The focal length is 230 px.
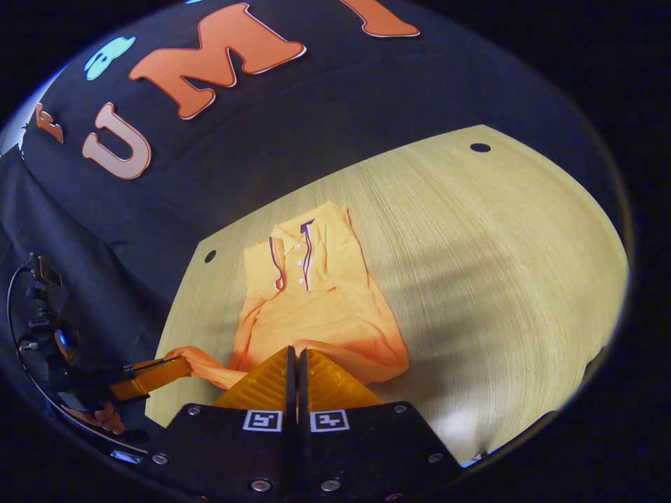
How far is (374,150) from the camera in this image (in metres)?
0.548

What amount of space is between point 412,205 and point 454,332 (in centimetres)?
25.7

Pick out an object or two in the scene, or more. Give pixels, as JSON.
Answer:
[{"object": "wooden worktop", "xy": [508, 265]}]

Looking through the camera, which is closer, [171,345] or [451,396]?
[451,396]

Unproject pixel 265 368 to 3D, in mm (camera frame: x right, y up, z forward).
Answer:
(-36, -76, 107)

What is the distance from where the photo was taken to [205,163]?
1.626 feet

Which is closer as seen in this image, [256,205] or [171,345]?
[171,345]

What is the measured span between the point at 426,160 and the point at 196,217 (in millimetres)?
733

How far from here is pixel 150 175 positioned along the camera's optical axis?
18.59 inches

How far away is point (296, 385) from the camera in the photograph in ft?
0.311

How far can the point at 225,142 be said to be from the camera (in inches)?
18.09

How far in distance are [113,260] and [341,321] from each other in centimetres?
91.4

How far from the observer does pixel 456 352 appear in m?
0.193

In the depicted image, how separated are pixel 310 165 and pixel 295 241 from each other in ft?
0.893

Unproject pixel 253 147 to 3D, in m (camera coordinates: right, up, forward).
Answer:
(-0.195, 0.306, 0.489)

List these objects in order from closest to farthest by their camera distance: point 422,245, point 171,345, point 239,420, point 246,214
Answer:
point 239,420 → point 422,245 → point 171,345 → point 246,214

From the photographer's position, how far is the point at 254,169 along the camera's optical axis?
55.0cm

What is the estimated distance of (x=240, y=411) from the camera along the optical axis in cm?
5.9
